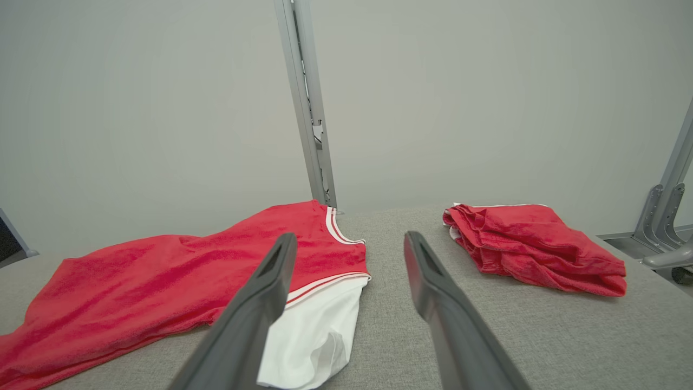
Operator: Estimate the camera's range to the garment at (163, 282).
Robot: roughly 0.302 meters
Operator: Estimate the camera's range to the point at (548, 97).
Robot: roughly 0.646 meters
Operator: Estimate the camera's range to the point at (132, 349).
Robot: roughly 0.239 meters
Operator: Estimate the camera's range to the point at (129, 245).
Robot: roughly 0.352 meters
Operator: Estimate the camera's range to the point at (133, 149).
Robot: roughly 0.705 meters
